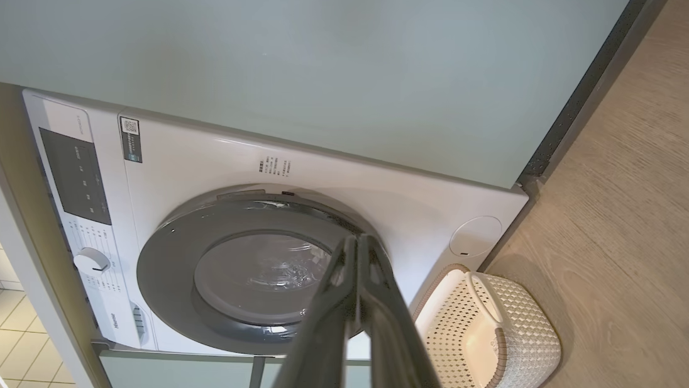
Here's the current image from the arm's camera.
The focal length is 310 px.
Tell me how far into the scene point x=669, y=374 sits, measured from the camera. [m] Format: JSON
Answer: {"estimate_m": 0.334}
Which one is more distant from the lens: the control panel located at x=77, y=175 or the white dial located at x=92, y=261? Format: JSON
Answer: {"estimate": "white dial"}
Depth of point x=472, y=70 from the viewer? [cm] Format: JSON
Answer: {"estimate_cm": 43.0}
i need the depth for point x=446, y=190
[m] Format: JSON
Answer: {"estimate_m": 0.543}
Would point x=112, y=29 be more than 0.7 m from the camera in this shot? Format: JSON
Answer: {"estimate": false}
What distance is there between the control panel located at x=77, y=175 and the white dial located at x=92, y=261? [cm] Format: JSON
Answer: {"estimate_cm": 16.8}
